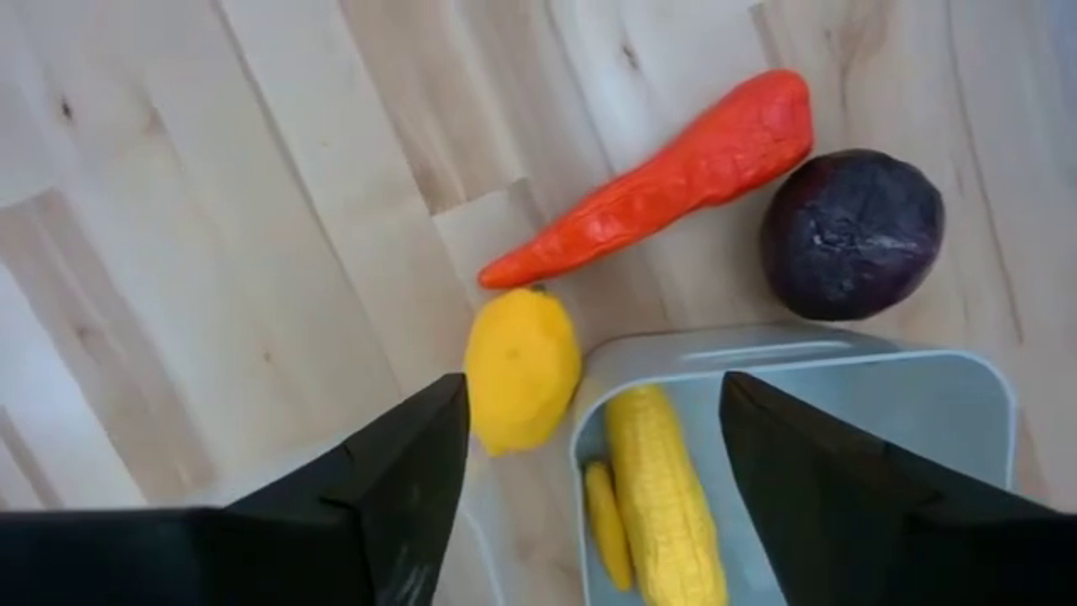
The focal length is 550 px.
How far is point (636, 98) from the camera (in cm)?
22.6
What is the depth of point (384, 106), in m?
0.225
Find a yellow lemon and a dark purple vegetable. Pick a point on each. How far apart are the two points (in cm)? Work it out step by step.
Yellow lemon: pixel (524, 366), depth ≈ 20.0 cm
Dark purple vegetable: pixel (850, 234), depth ≈ 18.5 cm
Gap across the image ≈ 12.1 cm
Depth gap = 20.0 − 18.5 = 1.5 cm
Straight-line distance = √(gap across the image² + depth gap²) = √(12.1² + 1.5²) = 12.2 cm
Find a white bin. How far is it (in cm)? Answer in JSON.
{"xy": [943, 379], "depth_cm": 17.7}
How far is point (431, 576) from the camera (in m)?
0.083
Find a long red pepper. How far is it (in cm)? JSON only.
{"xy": [655, 177], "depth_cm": 20.4}
